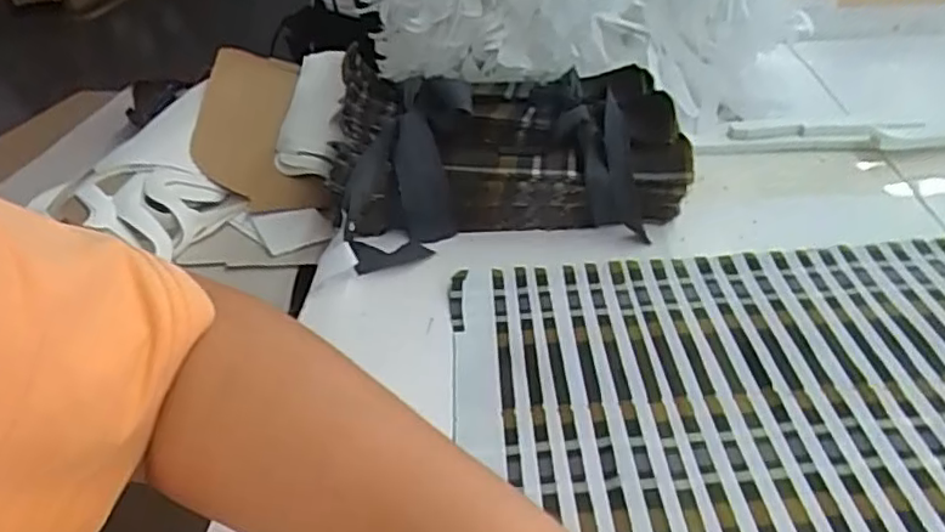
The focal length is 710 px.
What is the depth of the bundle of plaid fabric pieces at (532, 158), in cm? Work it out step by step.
Opposite edges: (337, 156), (692, 183)
Physical size ≈ 28.8 cm
Size in pixels = √((692 − 337)² + (183 − 156)²) = 356 px
Depth = focal length × physical size ÷ size in pixels = 710 × 28.8 ÷ 356 = 57.4 cm
